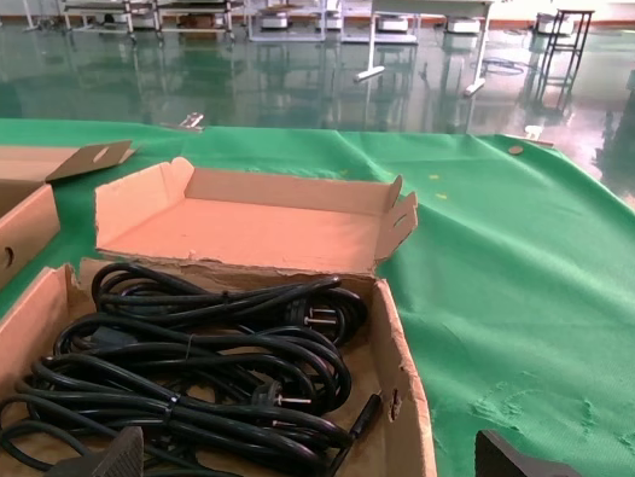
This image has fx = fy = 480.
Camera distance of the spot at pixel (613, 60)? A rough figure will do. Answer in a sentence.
The spot at pixel (613, 60) is at a depth of 182 in.
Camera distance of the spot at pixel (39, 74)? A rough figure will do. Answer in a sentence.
The spot at pixel (39, 74) is at a depth of 165 in.
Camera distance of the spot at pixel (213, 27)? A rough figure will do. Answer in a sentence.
The spot at pixel (213, 27) is at a depth of 222 in.
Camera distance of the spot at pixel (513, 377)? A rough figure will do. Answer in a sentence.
The spot at pixel (513, 377) is at a depth of 13 in.
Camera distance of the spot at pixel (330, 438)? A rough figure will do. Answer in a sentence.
The spot at pixel (330, 438) is at a depth of 10 in.
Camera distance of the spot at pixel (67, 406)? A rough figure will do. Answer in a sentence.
The spot at pixel (67, 406) is at a depth of 10 in.
